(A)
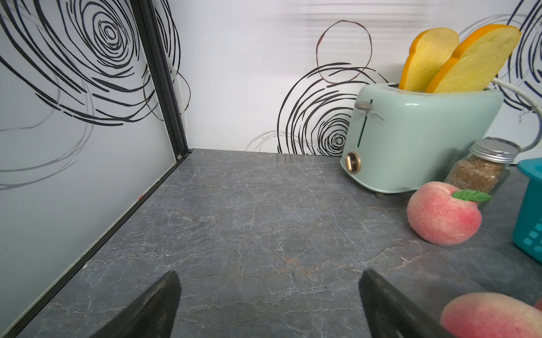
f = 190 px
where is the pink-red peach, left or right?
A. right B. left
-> A. right
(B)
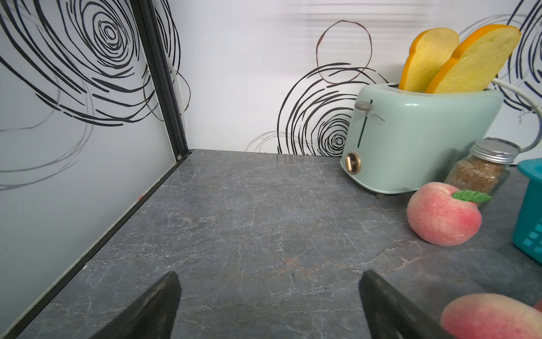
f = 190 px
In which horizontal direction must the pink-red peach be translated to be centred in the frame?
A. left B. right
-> A. left
